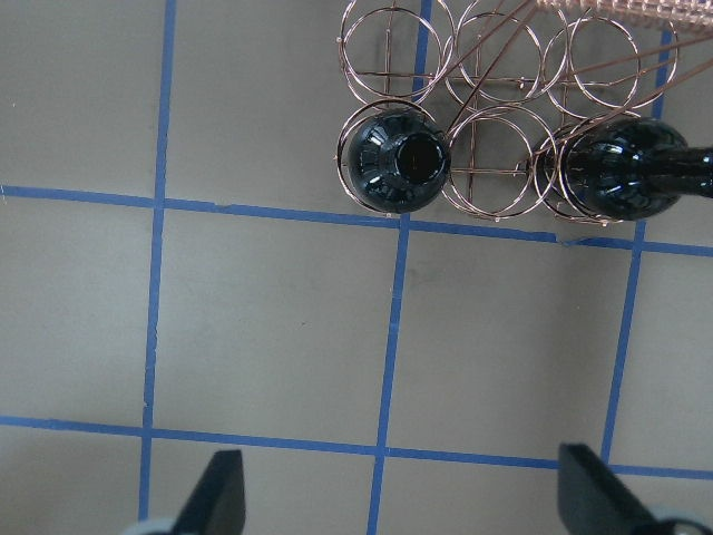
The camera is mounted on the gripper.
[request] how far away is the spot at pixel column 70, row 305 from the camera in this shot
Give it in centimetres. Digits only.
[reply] 52.0
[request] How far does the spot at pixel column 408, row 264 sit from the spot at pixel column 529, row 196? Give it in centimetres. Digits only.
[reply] 13.7
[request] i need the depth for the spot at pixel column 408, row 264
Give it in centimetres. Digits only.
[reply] 51.8
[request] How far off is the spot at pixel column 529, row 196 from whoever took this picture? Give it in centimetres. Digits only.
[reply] 51.0
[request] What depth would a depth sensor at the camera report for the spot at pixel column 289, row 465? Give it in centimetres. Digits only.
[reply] 54.1
